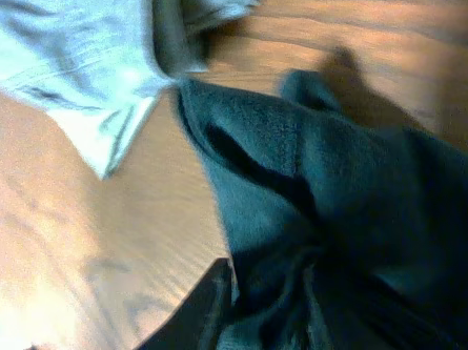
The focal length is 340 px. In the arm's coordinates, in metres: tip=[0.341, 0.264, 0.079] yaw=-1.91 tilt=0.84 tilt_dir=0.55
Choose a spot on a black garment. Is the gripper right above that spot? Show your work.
Black garment: pixel (410, 246)
Going straight down, the gripper lands at: (263, 284)
Error right in the image ≈ 0.022 m
Error up in the image ≈ 0.006 m
Image right, in the arm's axes = (cos(yaw), sin(yaw)) = (cos(-1.91), sin(-1.91)) = (-0.333, -0.943)
Image up, in the arm's axes = (-sin(yaw), cos(yaw)) = (0.943, -0.333)
Move = error right × image right + error up × image up = 0.022 × (-0.333, -0.943) + 0.006 × (0.943, -0.333) = (-0.002, -0.023) m
Goal = tip + move = (0.341, 0.264) + (-0.002, -0.023) = (0.339, 0.241) m
Distance to move = √((-0.002)² + (-0.023)²) = 0.023 m
Lined up (within 0.02 m)? 0.023 ≥ 0.02, so no
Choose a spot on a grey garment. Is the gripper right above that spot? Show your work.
Grey garment: pixel (81, 39)
Going straight down, the gripper lands at: (263, 284)
Error right in the image ≈ -0.182 m
Error up in the image ≈ 0.125 m
Image right, in the arm's axes = (cos(yaw), sin(yaw)) = (cos(-1.91), sin(-1.91)) = (-0.333, -0.943)
Image up, in the arm's axes = (-sin(yaw), cos(yaw)) = (0.943, -0.333)
Move = error right × image right + error up × image up = -0.182 × (-0.333, -0.943) + 0.125 × (0.943, -0.333) = (0.178, 0.130) m
Goal = tip + move = (0.341, 0.264) + (0.178, 0.130) = (0.519, 0.394) m
Distance to move = √(0.178² + 0.130²) = 0.220 m
Lined up (within 0.02 m)? 0.220 ≥ 0.02, so no
